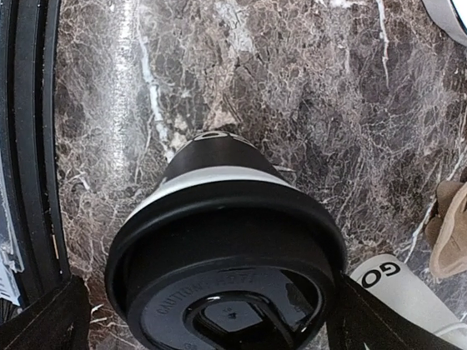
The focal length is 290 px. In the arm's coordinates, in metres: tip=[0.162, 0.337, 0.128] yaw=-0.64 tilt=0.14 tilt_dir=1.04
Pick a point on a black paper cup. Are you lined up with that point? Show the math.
Black paper cup: at (226, 260)
Going straight down, the gripper lands at: (207, 295)
Error right in the image ≈ 0.005 m
Error up in the image ≈ 0.031 m
Image right, in the arm's axes = (cos(yaw), sin(yaw)) = (cos(-0.64), sin(-0.64)) = (0.802, -0.597)
Image up, in the arm's axes = (-sin(yaw), cos(yaw)) = (0.597, 0.802)
Move = error right × image right + error up × image up = 0.005 × (0.802, -0.597) + 0.031 × (0.597, 0.802) = (0.023, 0.022) m
New position = tip + move = (0.162, 0.337) + (0.023, 0.022) = (0.185, 0.359) m
Distance to move = √(0.023² + 0.022²) = 0.032 m
Lined up (within 0.02 m)? 0.032 ≥ 0.02, so no
